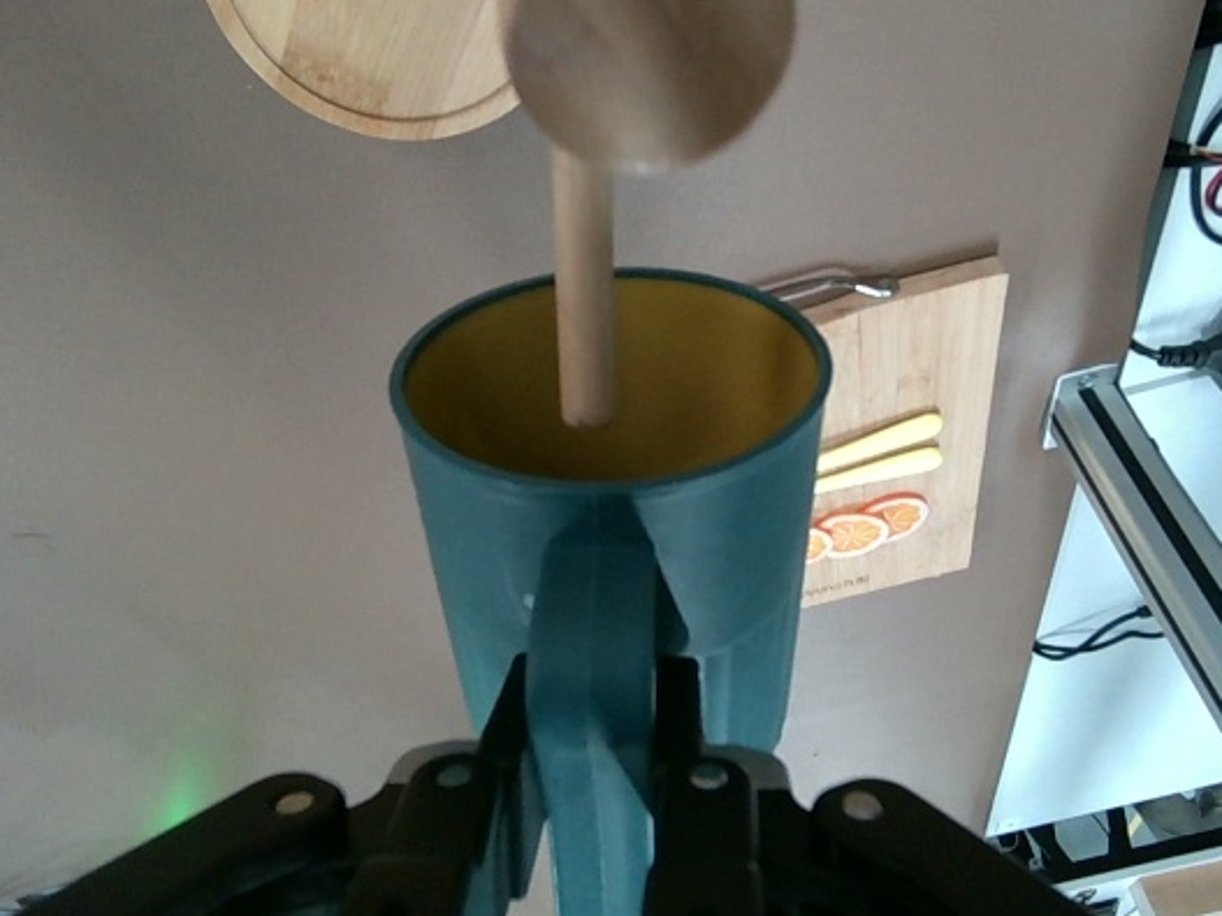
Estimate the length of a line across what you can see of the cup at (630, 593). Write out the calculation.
Actual span ~ 6.9 cm
Edges: (450, 637), (803, 551)
Apparent span = sqrt((803 - 450)**2 + (637 - 551)**2) = 363 px
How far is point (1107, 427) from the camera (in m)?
0.57
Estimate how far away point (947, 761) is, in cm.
116.3
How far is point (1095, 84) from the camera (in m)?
0.42
